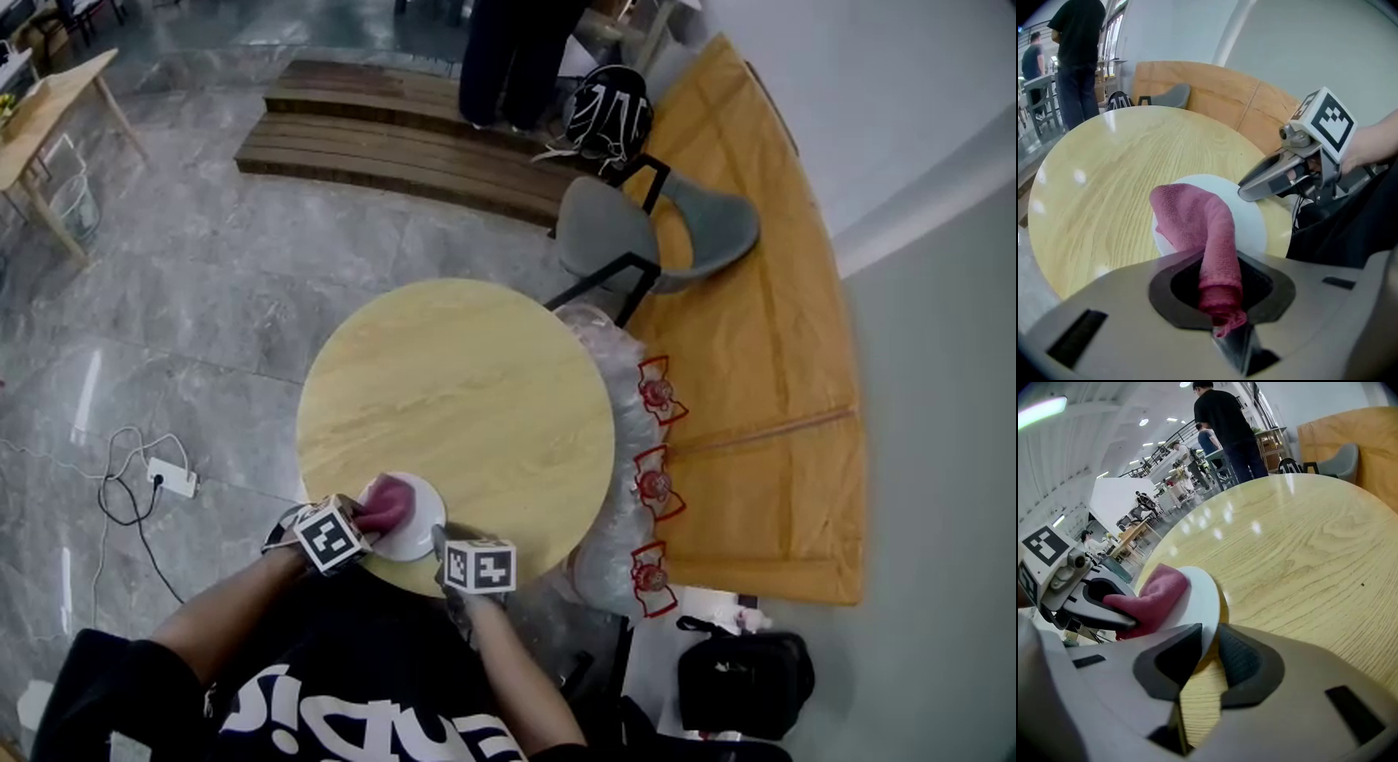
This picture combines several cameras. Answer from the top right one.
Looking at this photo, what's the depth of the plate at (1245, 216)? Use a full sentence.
The photo places the plate at (1245, 216) at a depth of 16.3cm.
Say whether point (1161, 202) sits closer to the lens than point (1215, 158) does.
yes
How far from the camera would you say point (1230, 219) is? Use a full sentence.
Looking through the camera, point (1230, 219) is about 10.7cm away.
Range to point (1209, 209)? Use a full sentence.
The camera is separated from point (1209, 209) by 12.1cm.
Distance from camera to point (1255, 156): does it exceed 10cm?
yes
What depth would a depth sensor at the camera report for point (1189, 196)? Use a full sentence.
Seen from the camera, point (1189, 196) lies at a depth of 13.2cm.
